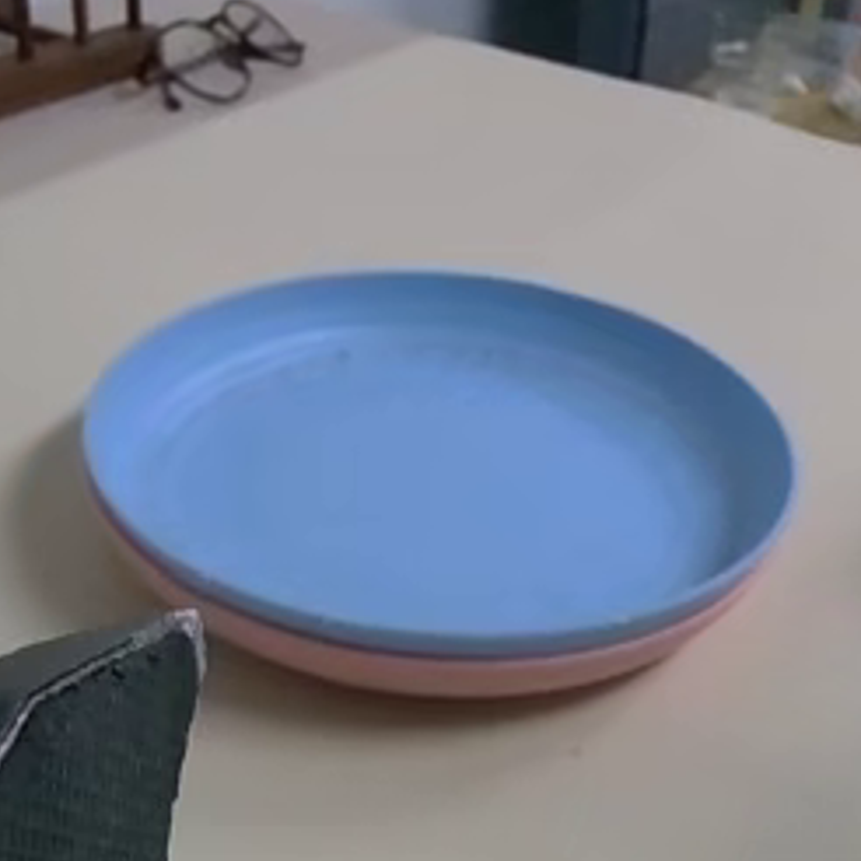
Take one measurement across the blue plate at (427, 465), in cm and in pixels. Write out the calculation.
True span ≈ 18.7 cm
Endpoints: (89, 465), (792, 465)
Apparent span = 792 − 89 = 703 px
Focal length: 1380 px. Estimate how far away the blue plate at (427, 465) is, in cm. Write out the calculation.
Depth = focal length × true span / apparent span = 1380 × 18.7 / 703 = 36.7 cm
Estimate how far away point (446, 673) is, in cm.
30.5
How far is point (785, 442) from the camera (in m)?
0.381
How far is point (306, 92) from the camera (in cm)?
71.0
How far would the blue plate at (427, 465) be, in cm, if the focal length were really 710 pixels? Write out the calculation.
Depth = focal length × true span / apparent span = 710 × 18.7 / 703 = 18.9 cm
